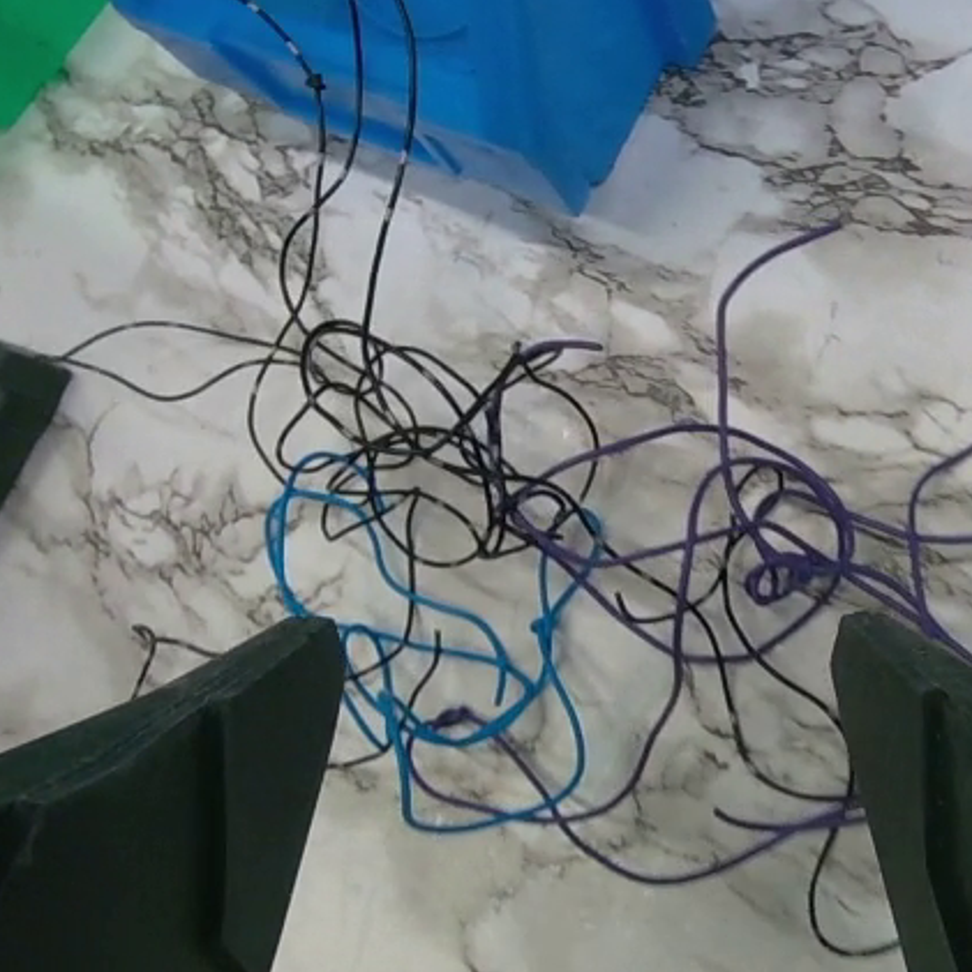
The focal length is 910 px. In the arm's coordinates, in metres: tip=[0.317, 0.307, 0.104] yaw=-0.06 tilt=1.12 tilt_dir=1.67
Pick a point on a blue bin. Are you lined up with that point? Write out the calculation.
Blue bin: at (541, 51)
Where the gripper would land, going straight down: (708, 667)
Error right in the image ≈ -0.017 m
Error up in the image ≈ 0.130 m
Image right, in the arm's axes = (cos(yaw), sin(yaw)) = (cos(-0.06), sin(-0.06)) = (0.998, -0.060)
Image up, in the arm's axes = (-sin(yaw), cos(yaw)) = (0.060, 0.998)
Move = error right × image right + error up × image up = -0.017 × (0.998, -0.060) + 0.130 × (0.060, 0.998) = (-0.009, 0.131) m
Goal = tip + move = (0.317, 0.307) + (-0.009, 0.131) = (0.308, 0.438) m
Length of the move = √((-0.009)² + 0.131²) = 0.131 m
Lined up (within 0.02 m)? 0.131 ≥ 0.02, so no
